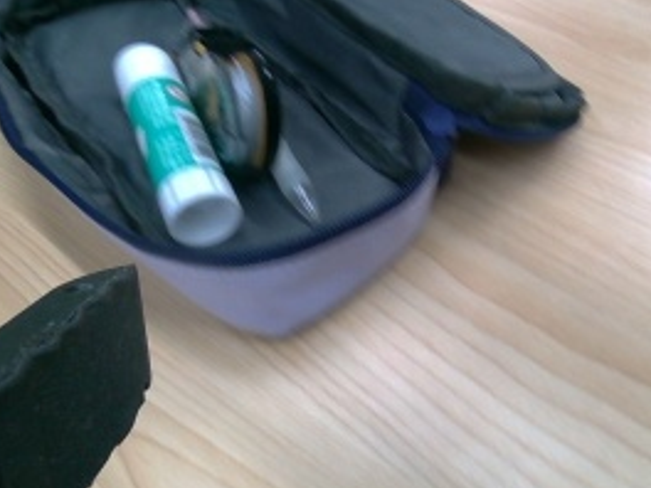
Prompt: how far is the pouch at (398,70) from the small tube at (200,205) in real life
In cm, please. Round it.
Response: approximately 10 centimetres

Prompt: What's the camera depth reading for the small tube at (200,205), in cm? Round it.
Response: approximately 18 centimetres

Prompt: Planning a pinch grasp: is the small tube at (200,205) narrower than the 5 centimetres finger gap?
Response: yes

